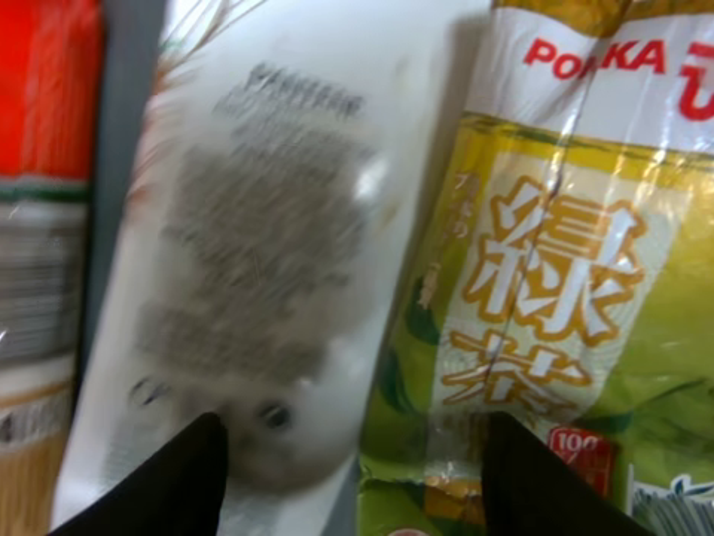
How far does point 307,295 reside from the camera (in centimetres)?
9.7

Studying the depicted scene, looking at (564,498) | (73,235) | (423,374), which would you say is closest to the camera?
(564,498)

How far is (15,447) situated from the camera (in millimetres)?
111

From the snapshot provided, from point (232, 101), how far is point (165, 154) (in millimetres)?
16

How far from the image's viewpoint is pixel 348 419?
0.10 m

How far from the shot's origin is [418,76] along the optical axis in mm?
98

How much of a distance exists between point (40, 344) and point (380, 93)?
3.83 inches

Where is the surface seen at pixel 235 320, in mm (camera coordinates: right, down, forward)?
(-24, 11, 96)

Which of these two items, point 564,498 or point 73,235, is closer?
point 564,498

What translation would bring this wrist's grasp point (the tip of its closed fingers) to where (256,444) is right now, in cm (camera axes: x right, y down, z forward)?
(-1.8, 0.2, 0.4)

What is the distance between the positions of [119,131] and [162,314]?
0.178ft

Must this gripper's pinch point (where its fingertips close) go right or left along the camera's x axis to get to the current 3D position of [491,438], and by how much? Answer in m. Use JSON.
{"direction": "right", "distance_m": 0.027}

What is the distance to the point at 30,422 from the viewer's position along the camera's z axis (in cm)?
11.3

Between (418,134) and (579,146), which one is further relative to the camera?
(418,134)

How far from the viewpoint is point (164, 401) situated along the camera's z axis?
0.315ft

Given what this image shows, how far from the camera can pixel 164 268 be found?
0.09 meters

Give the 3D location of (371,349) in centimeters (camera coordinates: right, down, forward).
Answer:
(0.3, 1.7, 10.2)

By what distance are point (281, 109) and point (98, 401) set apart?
6.9 cm

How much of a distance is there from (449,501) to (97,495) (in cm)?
7.1

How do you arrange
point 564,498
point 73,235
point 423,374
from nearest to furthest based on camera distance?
point 564,498 → point 423,374 → point 73,235

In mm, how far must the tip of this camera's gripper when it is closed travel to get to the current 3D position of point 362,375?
14

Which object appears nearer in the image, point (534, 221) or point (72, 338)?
point (534, 221)

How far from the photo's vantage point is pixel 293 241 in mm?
96

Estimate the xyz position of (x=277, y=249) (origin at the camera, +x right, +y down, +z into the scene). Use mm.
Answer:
(-16, -4, 96)

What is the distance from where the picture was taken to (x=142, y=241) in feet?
0.31

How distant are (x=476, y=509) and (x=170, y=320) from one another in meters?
0.07

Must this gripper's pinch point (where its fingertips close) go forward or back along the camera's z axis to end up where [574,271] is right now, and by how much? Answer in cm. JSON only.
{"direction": "back", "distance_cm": 1.7}
